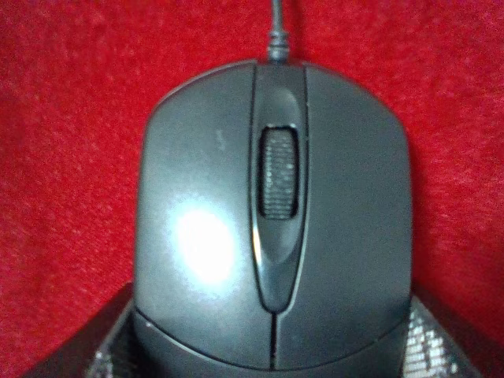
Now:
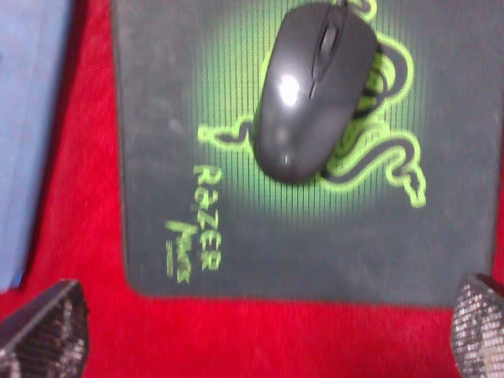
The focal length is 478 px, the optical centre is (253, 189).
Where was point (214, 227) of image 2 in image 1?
out of view
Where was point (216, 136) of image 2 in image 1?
out of view
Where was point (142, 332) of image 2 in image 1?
out of view
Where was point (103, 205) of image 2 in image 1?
out of view
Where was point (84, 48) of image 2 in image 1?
out of view
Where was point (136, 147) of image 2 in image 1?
out of view
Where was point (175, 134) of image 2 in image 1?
out of view
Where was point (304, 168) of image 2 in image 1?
out of view
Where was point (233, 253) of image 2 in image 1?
out of view
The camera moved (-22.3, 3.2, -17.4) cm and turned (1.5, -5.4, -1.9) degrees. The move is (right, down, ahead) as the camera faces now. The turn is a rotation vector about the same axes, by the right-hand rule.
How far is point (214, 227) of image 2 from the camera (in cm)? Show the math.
In image 1: out of view, so can't triangulate
Estimated depth ≈ 32.6 cm
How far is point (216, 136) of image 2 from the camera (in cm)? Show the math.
In image 1: out of view, so can't triangulate
Estimated depth ≈ 31.6 cm
